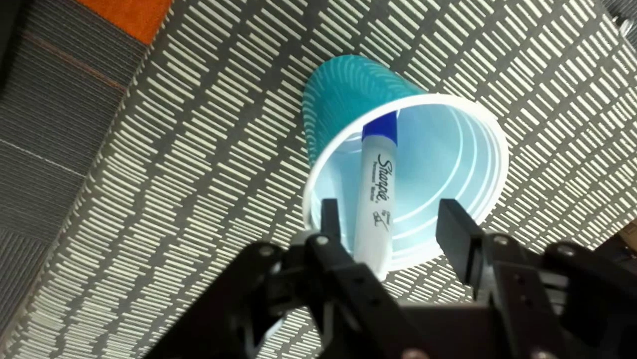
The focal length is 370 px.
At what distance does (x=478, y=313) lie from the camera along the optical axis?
9.3 centimetres

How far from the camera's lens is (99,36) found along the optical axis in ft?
2.233

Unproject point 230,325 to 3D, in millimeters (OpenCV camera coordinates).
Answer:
(-21, 34, 86)

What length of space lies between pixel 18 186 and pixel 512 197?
983mm

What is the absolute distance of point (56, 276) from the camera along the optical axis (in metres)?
0.301

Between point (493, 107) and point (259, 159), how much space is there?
18.6cm

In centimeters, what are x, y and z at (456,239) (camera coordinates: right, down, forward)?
(5.4, 2.3, 14.5)

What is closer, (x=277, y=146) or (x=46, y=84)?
(x=277, y=146)

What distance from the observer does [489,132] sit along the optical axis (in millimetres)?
156

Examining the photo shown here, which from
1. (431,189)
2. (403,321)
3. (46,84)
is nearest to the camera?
(403,321)

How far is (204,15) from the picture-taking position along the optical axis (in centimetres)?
21.6

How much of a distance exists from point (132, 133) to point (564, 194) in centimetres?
37.6

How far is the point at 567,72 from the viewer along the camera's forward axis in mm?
279

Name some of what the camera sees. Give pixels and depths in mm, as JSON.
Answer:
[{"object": "mug", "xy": [348, 89], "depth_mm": 184}, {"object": "marker", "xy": [377, 189], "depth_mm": 190}]

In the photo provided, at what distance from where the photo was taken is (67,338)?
33.8 cm

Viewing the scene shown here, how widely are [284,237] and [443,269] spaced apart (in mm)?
172

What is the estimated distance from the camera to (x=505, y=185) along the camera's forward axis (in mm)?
329

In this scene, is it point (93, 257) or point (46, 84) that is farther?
point (46, 84)
